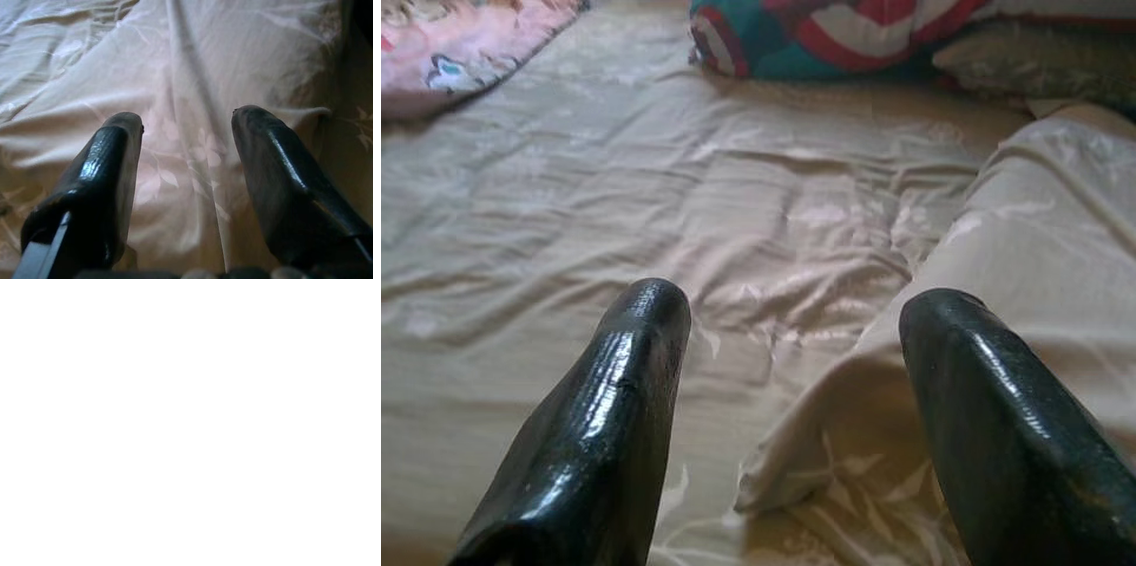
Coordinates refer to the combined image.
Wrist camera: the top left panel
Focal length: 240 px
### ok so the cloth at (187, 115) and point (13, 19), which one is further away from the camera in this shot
I think point (13, 19).

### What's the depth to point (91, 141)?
Depth: 7.1 centimeters.

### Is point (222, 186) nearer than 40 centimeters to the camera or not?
Yes.

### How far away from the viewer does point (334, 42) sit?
28.2 centimeters or so.

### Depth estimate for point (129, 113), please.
It's about 9.7 centimeters away.

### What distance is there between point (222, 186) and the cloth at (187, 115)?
That's roughly 8.1 centimeters.

